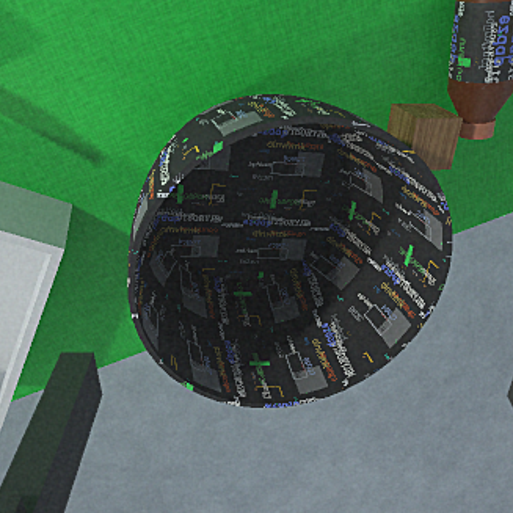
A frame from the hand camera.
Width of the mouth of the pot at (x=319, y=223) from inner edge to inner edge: 21.1 centimetres
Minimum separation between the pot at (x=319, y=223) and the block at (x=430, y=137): 2.4 centimetres
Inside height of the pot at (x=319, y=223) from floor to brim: 14.5 centimetres
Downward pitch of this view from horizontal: 59°
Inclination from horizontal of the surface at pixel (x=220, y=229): 0°
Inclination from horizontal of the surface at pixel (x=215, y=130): 88°
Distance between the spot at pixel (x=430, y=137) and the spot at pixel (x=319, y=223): 12.4 centimetres
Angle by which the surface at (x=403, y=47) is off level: 0°
